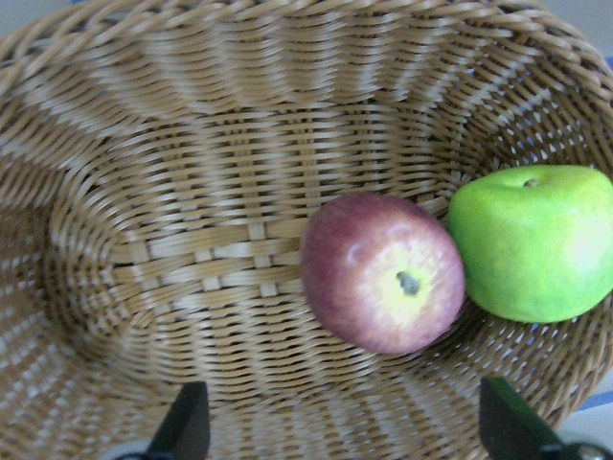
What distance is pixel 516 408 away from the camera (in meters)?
0.122

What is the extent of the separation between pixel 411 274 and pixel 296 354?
101 millimetres

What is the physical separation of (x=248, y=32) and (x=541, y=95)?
0.138 m

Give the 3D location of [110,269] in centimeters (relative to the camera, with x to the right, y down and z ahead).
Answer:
(-10.0, 2.0, 22.6)

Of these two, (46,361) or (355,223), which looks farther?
(46,361)

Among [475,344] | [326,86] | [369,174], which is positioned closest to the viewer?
[326,86]

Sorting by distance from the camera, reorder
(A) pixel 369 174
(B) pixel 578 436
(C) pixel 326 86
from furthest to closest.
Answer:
1. (B) pixel 578 436
2. (A) pixel 369 174
3. (C) pixel 326 86

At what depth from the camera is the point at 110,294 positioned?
22.8cm

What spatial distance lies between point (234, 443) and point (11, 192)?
0.163 m

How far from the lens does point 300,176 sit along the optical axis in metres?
0.230

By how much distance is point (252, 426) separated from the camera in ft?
0.802

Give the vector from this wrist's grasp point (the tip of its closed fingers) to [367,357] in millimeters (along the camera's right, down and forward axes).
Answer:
(23, 18, 104)

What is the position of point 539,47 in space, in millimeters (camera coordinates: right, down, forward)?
(99, -78, 190)

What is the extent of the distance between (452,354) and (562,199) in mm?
122

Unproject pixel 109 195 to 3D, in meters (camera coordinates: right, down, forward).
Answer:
(-0.097, -0.017, 0.217)

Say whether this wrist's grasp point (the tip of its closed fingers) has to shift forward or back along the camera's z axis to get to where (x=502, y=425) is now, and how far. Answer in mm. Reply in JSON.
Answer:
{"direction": "back", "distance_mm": 32}

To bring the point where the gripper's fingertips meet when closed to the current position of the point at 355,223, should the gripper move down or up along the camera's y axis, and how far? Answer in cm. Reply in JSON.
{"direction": "up", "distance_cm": 6.0}

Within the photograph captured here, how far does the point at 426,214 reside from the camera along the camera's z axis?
0.201 metres

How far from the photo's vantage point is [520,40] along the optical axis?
0.188 meters

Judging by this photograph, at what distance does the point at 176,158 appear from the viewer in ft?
0.715

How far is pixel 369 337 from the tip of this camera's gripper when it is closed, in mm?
35

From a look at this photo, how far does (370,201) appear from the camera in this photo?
0.644 ft

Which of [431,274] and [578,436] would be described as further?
[578,436]

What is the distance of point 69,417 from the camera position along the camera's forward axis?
0.214 meters

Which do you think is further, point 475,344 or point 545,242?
point 475,344

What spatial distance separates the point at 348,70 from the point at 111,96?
0.104 meters

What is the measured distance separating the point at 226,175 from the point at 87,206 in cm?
6.8
